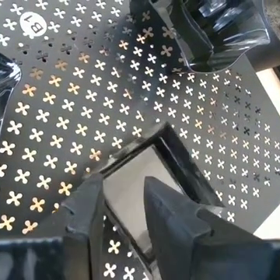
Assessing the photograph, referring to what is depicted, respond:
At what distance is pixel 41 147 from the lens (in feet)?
0.414

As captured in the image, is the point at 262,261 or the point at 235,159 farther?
the point at 235,159

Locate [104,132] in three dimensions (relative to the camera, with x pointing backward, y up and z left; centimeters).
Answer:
(-14.7, 0.4, 2.1)

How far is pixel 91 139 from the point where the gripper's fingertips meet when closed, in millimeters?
43

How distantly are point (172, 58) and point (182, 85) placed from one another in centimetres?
2.1

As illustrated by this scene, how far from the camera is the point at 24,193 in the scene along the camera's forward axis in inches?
4.59

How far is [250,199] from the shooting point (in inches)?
7.49

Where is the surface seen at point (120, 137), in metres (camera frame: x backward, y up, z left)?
(-0.151, 0.002, 0.012)

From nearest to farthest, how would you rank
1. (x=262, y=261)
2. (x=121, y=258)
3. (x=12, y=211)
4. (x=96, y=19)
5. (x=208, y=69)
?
(x=262, y=261) < (x=12, y=211) < (x=121, y=258) < (x=96, y=19) < (x=208, y=69)

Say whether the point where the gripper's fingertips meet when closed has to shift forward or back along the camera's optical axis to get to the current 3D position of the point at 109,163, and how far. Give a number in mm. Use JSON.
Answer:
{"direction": "forward", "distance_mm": 32}

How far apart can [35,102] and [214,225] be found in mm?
107

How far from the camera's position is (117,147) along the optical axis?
0.149 metres

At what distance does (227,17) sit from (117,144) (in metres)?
0.123

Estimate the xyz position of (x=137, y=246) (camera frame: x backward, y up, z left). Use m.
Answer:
(-0.138, -0.058, 0.002)

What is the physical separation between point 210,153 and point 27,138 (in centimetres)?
12.2

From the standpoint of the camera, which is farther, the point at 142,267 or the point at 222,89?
the point at 222,89

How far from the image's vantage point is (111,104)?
15.4 cm

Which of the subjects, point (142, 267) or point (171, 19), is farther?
point (171, 19)

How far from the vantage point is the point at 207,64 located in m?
0.189

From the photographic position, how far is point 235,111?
0.208m

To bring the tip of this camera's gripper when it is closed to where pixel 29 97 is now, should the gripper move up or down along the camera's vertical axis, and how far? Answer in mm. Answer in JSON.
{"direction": "up", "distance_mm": 43}

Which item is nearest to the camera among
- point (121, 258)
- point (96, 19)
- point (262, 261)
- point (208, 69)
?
point (262, 261)

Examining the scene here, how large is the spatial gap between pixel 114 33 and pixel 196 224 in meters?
0.141

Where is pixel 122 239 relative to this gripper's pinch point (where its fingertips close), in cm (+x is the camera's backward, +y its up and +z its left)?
(-2.6, -3.4, 0.4)

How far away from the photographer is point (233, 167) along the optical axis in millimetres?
190

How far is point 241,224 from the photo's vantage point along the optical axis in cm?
18.1
